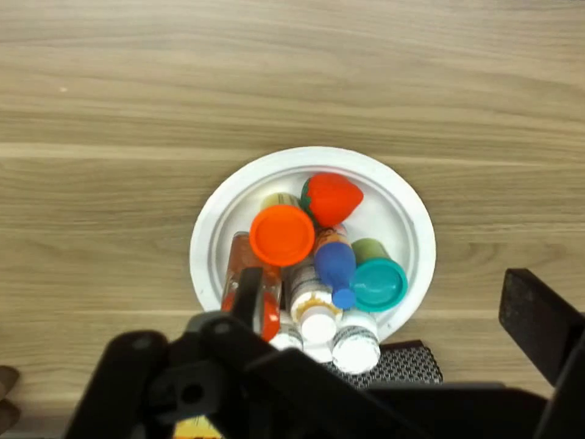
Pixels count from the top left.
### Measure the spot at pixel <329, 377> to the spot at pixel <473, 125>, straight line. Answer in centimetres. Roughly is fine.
Roughly 34 centimetres.

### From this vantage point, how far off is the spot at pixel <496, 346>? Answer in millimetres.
Roughly 471 millimetres.

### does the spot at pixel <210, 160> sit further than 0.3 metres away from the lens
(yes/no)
Yes.

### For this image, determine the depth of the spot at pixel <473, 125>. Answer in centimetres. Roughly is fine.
Roughly 37 centimetres.

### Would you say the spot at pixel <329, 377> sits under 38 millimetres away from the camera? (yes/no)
No.

